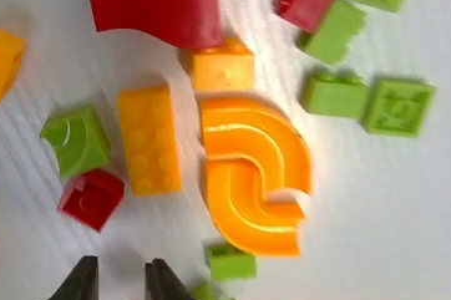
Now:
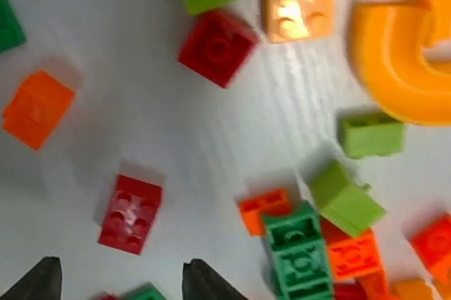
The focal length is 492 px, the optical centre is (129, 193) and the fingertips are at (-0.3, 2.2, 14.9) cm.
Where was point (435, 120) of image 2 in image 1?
[278, 251]
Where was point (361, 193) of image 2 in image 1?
out of view
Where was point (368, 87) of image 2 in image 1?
[219, 227]
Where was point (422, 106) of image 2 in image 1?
[268, 241]
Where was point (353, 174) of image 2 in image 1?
[219, 291]
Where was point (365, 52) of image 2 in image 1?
[211, 201]
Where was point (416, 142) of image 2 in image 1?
[266, 268]
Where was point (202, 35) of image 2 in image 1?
[75, 191]
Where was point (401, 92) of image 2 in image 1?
[248, 230]
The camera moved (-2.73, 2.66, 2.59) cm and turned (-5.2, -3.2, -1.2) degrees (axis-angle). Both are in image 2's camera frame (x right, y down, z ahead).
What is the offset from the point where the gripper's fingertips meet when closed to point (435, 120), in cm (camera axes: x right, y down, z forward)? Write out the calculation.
Match in image 1: (278, 251)
Lens distortion: small
Without the rotation = (278, 251) rotated by (5.2, 3.2, 1.2) degrees = (307, 210)
Disparity in x = 307 - 435 = -128 px
Pixels from centre = 307 - 129 = 178 px
Depth = (focal length * move right - pixels from centre * move ahead) / disparity = (492 * (-2.73) - 178 * 2.59) / (-128) = (-1343.16 - 461.02) / (-128) = -1804.18 / (-128) = 14.1 cm
Right of the camera = (x - centre x) * depth / focal length = (435 - 129) * 14.1 / 492 = 8.8 cm
Down from the camera = (y - centre y) * depth / focal length = (120 - 193) * 14.1 / 492 = -2.1 cm
From the fingertips = (right, down, depth) - fingertips = (8.8, -2.1, 14.1) - (-0.3, 2.2, 14.9) = (9.1, -4.3, -0.8) cm
Is that point where the fingertips would close? no
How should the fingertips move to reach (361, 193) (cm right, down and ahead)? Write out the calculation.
Match in image 1: out of view, so can't triangulate
Depth: about 14.4 cm
Right of the camera = (x - centre x) * depth / focal length = (361 - 129) * 14.4 / 492 = 6.8 cm
Down from the camera = (y - centre y) * depth / focal length = (193 - 193) * 14.4 / 492 = 0.0 cm
From the fingertips = (right, down, depth) - fingertips = (6.8, 0.0, 14.4) - (-0.3, 2.2, 14.9) = (7.1, -2.2, -0.5) cm
Is that point where the fingertips would close? no
